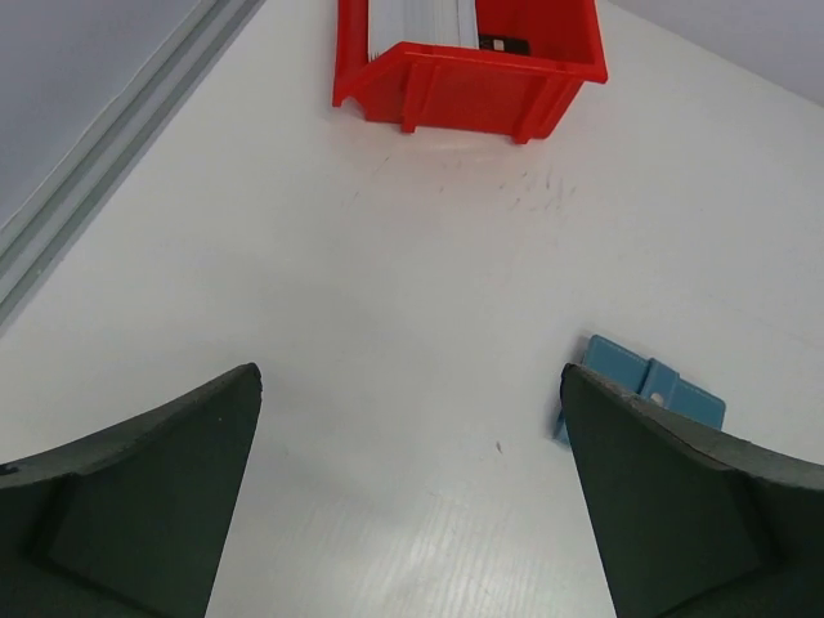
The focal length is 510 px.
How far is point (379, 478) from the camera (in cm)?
29.6
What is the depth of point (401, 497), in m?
0.295
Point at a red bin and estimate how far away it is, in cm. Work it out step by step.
Location: (487, 90)
Edge pixels: (335, 72), (607, 72)
Size in pixels = 607 − 335 = 272 px
Actual size ≈ 18.3 cm
Depth = focal length × actual size / size in pixels = 510 × 18.3 / 272 = 34.3 cm
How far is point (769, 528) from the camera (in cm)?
6.2
